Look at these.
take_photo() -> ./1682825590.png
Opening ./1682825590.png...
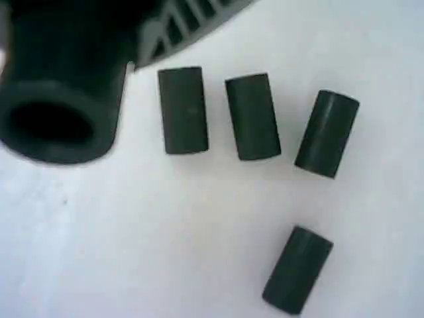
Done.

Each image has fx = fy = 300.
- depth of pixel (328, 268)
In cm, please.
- about 26.7 cm
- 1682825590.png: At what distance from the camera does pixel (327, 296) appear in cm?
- about 26.3 cm
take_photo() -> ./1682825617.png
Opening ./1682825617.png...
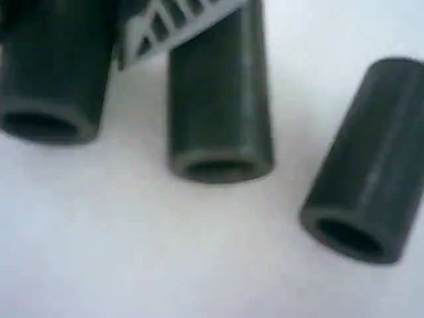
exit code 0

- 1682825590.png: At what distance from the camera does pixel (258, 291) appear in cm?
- about 26.4 cm
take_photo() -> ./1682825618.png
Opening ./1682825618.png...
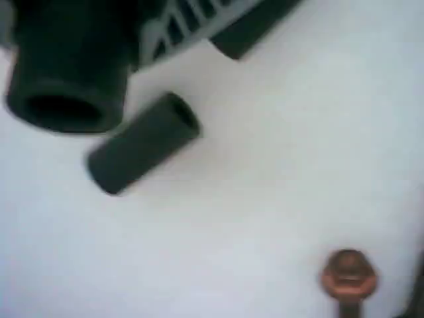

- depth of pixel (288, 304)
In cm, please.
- about 18.4 cm
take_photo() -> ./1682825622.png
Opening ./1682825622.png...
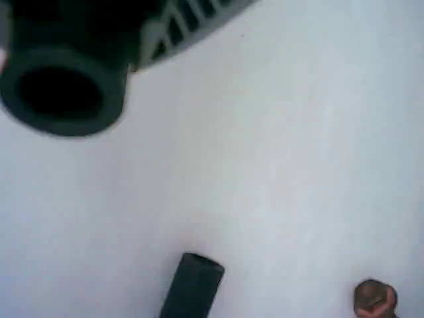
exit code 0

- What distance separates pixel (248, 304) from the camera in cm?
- about 23.1 cm
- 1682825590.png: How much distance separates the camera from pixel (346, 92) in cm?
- about 28.3 cm
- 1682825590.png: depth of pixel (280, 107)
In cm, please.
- about 28.1 cm
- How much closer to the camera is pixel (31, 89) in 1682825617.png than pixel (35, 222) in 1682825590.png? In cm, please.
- 17.3 cm
